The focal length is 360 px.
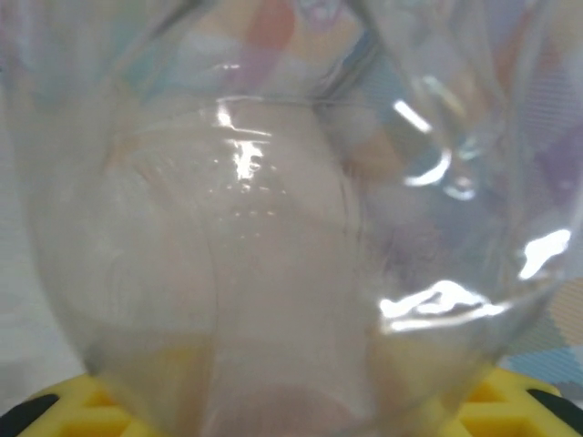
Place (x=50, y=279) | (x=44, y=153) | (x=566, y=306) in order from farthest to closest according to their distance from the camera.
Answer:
(x=566, y=306) > (x=44, y=153) > (x=50, y=279)

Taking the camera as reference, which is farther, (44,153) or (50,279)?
(44,153)

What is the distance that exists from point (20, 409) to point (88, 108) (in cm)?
36.3

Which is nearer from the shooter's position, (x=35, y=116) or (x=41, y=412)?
(x=41, y=412)

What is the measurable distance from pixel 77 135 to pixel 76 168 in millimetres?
36

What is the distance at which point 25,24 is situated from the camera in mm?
353

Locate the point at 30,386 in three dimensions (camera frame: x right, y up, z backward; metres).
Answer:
(-0.201, -0.131, -0.278)

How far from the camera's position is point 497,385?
0.064 metres

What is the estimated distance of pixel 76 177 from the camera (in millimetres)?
340

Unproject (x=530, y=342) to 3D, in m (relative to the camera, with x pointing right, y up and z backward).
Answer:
(0.375, -0.189, -0.544)

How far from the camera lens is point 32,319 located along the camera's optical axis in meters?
0.297

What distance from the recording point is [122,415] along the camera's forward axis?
0.192 ft

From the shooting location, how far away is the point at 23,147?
1.139 feet

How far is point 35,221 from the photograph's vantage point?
328mm

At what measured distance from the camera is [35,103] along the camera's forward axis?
14.03 inches

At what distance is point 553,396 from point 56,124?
0.422 meters

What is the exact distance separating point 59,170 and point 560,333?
2.219 feet

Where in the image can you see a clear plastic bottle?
(291, 255)
